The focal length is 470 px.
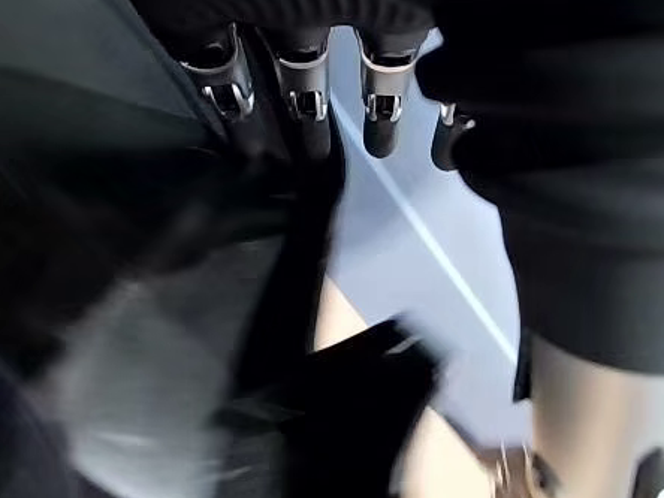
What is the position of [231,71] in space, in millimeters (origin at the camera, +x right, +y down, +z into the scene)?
(-25, -44, 117)

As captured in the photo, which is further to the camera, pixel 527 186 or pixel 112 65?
pixel 112 65

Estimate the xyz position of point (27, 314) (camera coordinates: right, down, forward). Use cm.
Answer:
(-7.1, 1.5, 11.0)

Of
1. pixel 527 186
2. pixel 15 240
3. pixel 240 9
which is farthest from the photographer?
pixel 15 240

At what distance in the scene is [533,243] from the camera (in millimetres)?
61

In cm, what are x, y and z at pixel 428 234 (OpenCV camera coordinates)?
(3.9, -0.6, 18.7)

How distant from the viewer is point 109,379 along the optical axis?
0.381 feet

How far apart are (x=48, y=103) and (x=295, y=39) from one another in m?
0.065

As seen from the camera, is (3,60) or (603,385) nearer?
(603,385)

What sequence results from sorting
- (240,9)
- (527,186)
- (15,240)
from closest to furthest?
(527,186), (240,9), (15,240)

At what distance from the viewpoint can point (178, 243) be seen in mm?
136

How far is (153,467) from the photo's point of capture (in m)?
0.114

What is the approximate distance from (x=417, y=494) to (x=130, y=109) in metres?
0.161

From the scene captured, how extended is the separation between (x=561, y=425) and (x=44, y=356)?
10.9cm

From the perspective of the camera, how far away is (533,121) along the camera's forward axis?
54 mm

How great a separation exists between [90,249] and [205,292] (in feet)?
0.105

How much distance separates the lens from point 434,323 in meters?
0.200

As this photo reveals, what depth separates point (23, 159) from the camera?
0.116 meters

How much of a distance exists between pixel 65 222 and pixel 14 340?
0.100 feet

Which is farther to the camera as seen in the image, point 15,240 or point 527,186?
point 15,240

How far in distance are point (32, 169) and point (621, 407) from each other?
0.131m

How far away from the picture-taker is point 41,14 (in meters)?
0.121

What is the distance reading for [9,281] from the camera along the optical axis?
0.360ft
